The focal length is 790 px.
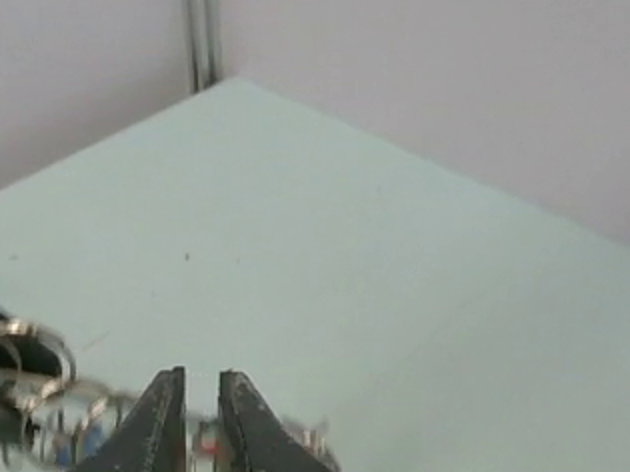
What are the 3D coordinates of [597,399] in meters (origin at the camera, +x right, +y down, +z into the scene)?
(0.193, 0.114, 0.563)

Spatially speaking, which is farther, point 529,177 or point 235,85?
point 235,85

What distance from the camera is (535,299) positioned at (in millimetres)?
645

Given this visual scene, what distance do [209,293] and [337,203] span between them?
0.168 m

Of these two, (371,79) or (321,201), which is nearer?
(321,201)

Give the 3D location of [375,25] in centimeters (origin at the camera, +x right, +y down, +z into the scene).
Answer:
(5.5, -20.4, 79.3)

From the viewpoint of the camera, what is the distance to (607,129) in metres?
0.684

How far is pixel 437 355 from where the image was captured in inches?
23.36

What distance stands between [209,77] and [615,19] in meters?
0.481

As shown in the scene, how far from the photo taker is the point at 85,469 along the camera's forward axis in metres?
0.091

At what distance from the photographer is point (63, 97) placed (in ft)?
2.712

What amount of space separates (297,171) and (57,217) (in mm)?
238

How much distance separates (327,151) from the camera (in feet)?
2.680

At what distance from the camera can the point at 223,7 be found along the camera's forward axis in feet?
3.029

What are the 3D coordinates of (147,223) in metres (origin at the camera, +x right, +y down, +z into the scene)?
(-0.156, -0.012, 0.717)

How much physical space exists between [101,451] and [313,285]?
1.827 ft

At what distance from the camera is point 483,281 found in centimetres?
65.9

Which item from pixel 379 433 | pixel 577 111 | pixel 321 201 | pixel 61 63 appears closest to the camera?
pixel 379 433

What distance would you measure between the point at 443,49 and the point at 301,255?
23.6 centimetres

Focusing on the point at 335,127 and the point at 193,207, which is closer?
the point at 193,207

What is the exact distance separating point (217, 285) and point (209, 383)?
0.110m

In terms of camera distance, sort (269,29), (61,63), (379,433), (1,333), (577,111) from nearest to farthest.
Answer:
(1,333), (379,433), (577,111), (61,63), (269,29)

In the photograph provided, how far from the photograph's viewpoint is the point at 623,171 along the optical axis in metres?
0.693
